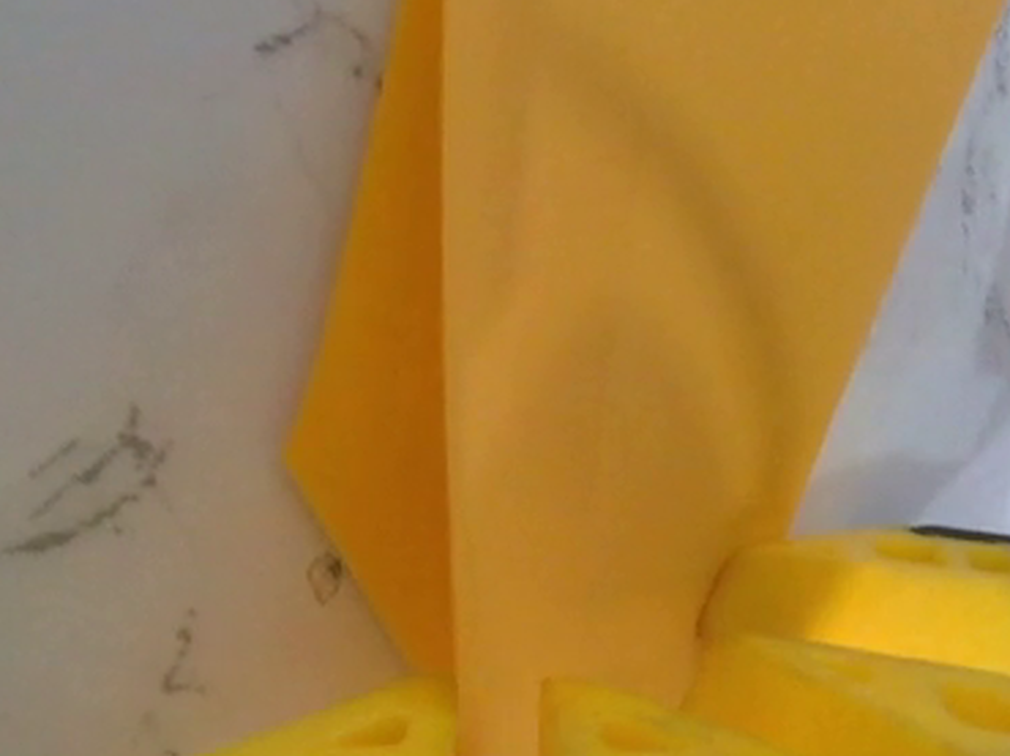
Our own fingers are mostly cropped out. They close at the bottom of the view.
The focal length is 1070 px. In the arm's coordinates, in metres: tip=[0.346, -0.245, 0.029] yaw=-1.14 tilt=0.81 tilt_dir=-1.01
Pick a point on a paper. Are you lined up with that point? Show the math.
Paper: pixel (691, 159)
Where the gripper would land, going straight down: (378, 644)
Offset right in the picture ≈ 0.043 m
Offset up in the picture ≈ 0.043 m
Picture right, in the arm's axes = (cos(yaw), sin(yaw)) = (cos(-1.14), sin(-1.14)) = (0.418, -0.909)
Picture up, in the arm's axes = (-sin(yaw), cos(yaw)) = (0.909, 0.418)
Move = offset right · picture right + offset up · picture up = 0.043 · (0.418, -0.909) + 0.043 · (0.909, 0.418) = (0.057, -0.021) m
Target = tip + move = (0.346, -0.245) + (0.057, -0.021) = (0.403, -0.266) m
Length of the move = √(0.057² + (-0.021)²) = 0.061 m
Lined up (within 0.02 m)? 0.061 ≥ 0.02, so no
